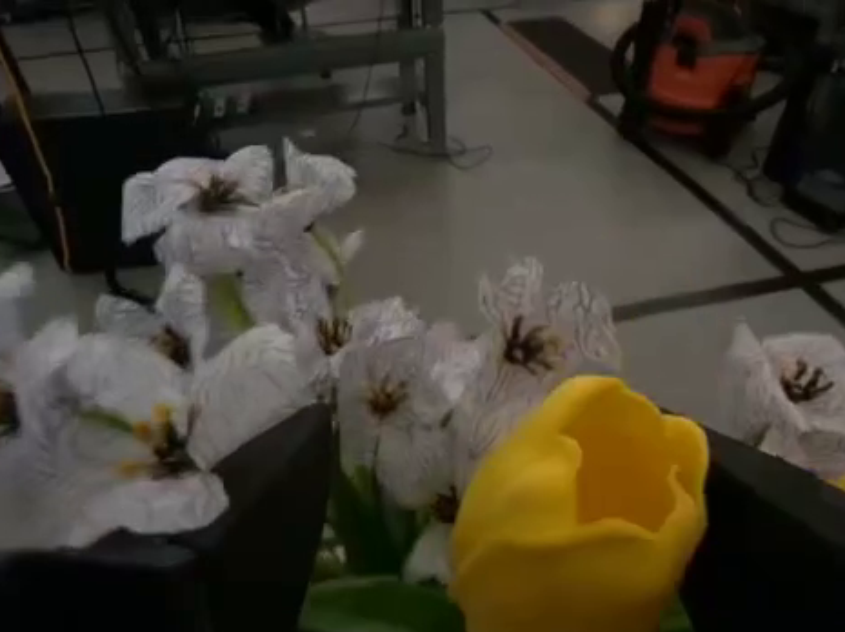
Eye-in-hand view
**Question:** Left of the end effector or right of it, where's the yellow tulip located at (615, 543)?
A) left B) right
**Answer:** B)

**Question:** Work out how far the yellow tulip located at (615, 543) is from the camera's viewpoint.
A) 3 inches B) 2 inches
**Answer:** A)

